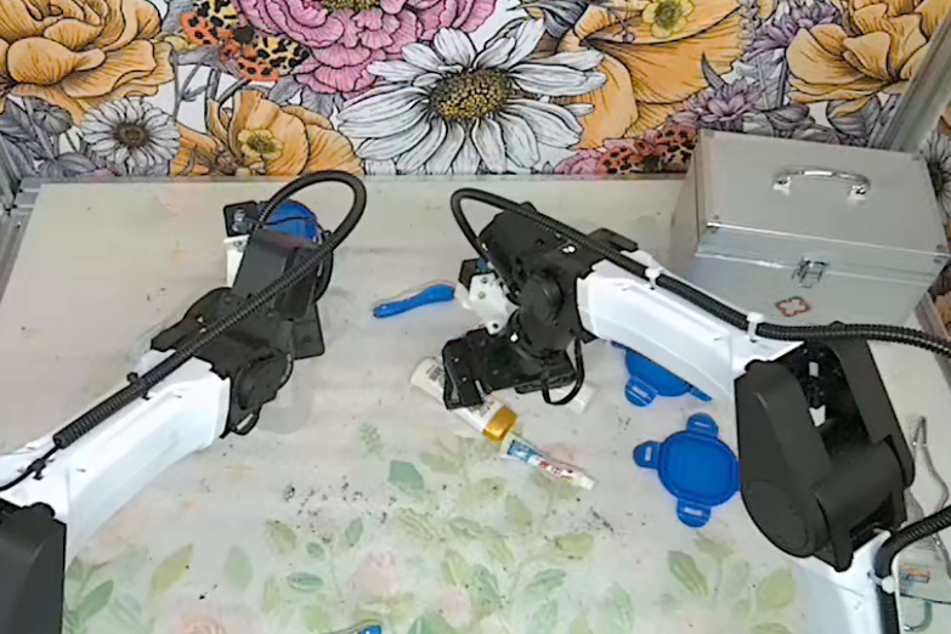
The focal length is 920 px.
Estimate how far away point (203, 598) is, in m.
0.88
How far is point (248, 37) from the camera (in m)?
1.10
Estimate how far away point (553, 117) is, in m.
1.20
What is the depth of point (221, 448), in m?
0.98
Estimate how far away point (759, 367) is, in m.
0.58
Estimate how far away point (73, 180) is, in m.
1.27
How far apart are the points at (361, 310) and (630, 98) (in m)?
0.44
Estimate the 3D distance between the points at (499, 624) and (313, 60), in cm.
67.5
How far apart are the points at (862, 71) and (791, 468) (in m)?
0.78
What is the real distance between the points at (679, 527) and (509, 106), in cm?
55.3
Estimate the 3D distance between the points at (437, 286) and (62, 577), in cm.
69.5
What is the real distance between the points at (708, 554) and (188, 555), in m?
0.51
